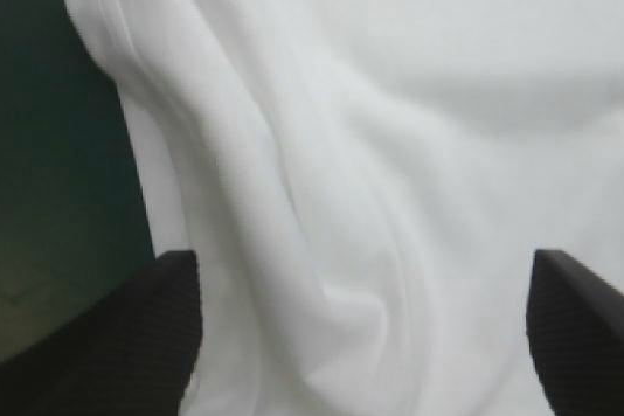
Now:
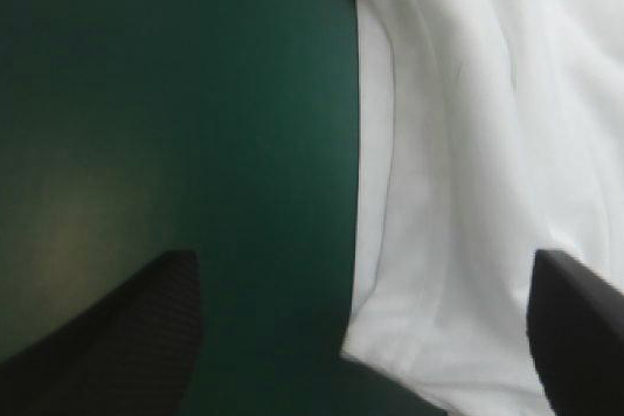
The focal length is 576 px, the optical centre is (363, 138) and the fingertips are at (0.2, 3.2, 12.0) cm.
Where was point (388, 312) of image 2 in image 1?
out of view
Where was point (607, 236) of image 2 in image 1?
[403, 283]
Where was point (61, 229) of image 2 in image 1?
out of view
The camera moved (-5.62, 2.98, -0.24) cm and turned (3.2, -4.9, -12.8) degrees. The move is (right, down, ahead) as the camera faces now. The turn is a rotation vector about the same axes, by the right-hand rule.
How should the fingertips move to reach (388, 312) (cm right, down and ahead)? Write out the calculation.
Same point in image 1: out of view, so can't triangulate
Depth by eye ≈ 19.9 cm
Right of the camera = (x - centre x) · depth / focal length = (388 - 363) · 19.9 / 576 = 0.9 cm
Down from the camera = (y - centre y) · depth / focal length = (312 - 138) · 19.9 / 576 = 6.0 cm
Offset = (right, down, depth) - fingertips = (0.9, 6.0, 19.9) - (0.2, 3.2, 12.0) = (0.7, 2.8, 7.9) cm
Between the fingers? no
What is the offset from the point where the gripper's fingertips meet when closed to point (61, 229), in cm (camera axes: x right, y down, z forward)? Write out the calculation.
Same point in image 1: out of view, so can't triangulate
Depth by eye ≈ 19.8 cm
Right of the camera ≈ -10.2 cm
Down from the camera ≈ 3.1 cm
Offset = (right, down, depth) - fingertips = (-10.2, 3.1, 19.8) - (0.2, 3.2, 12.0) = (-10.4, -0.1, 7.8) cm
Between the fingers? no
